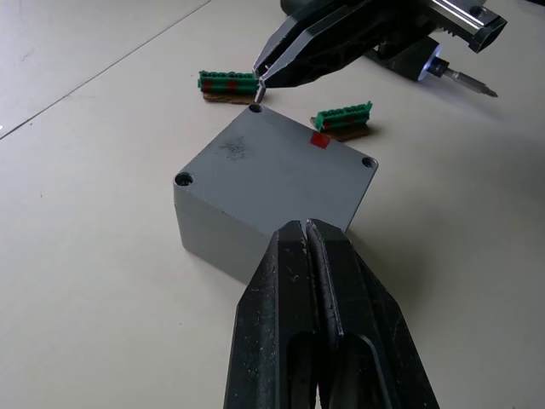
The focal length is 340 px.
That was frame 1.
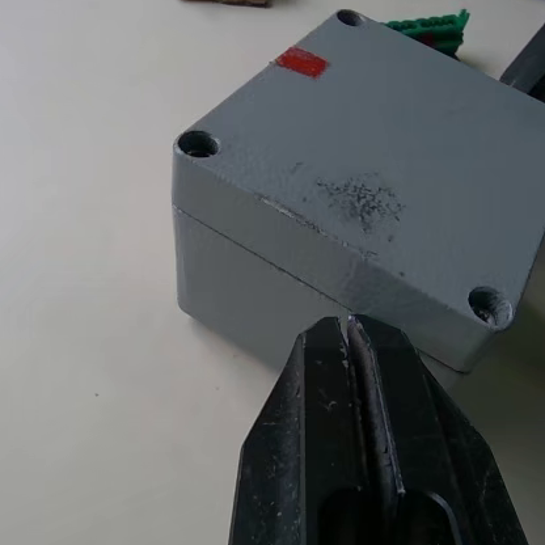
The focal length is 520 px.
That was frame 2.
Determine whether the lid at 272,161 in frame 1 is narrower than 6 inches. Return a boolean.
true

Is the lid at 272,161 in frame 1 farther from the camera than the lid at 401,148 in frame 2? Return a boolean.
true

